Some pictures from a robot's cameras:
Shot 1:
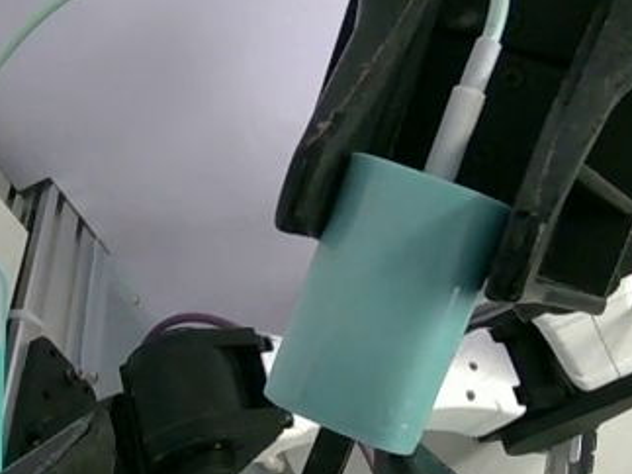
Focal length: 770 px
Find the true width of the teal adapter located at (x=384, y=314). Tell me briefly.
Close to 26 millimeters.

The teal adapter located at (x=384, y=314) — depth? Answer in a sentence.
Its depth is about 114 millimeters.

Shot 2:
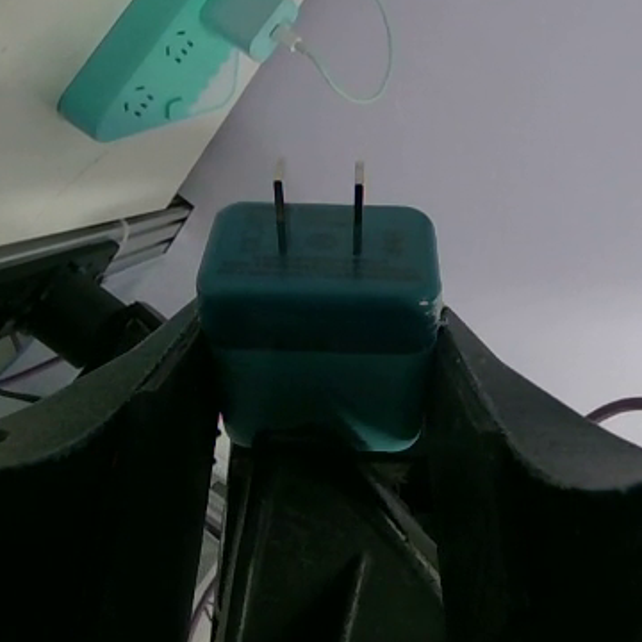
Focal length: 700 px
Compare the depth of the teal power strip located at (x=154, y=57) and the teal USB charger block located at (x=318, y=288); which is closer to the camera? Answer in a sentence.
That's the teal USB charger block.

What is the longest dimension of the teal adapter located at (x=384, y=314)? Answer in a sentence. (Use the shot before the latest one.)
I'd guess 41 millimeters.

